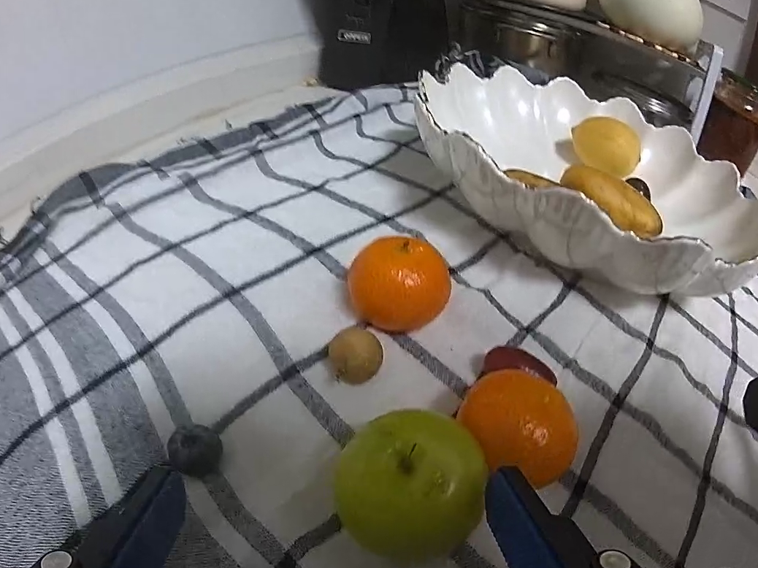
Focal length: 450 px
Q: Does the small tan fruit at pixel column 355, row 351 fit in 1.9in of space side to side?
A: Yep.
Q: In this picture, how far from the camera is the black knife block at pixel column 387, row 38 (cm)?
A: Estimated at 39.3cm.
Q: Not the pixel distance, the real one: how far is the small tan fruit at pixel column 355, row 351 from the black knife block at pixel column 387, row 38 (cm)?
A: ~39.8cm
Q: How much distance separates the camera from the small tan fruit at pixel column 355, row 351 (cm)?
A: 18.3cm, roughly.
